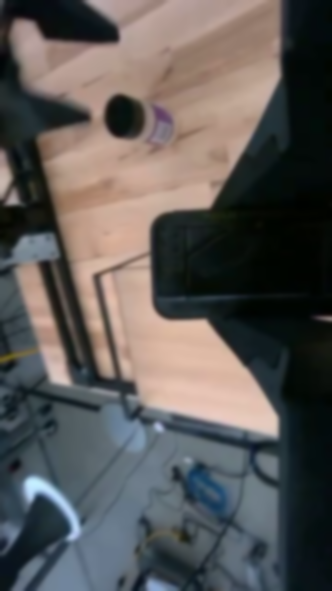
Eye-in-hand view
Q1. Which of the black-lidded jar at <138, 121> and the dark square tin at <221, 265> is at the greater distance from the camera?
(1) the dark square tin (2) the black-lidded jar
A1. (2) the black-lidded jar

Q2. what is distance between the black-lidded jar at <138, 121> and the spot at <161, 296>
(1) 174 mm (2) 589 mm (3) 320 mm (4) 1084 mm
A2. (3) 320 mm

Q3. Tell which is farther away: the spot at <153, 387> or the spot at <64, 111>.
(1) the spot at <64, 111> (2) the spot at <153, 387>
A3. (2) the spot at <153, 387>

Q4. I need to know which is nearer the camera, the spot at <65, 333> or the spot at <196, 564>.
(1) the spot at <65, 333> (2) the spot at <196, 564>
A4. (1) the spot at <65, 333>

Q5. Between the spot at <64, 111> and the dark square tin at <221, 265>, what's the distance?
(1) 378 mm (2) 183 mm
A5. (2) 183 mm

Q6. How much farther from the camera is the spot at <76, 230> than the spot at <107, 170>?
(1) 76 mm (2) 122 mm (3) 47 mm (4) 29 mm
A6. (1) 76 mm

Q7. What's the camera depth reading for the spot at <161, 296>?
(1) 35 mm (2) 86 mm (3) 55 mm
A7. (2) 86 mm

